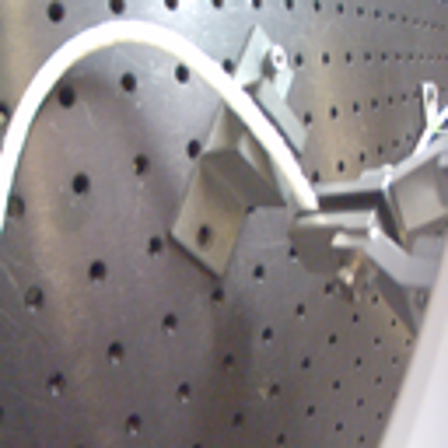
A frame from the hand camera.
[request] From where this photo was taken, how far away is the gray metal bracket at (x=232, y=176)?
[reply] Its depth is about 5.9 inches.
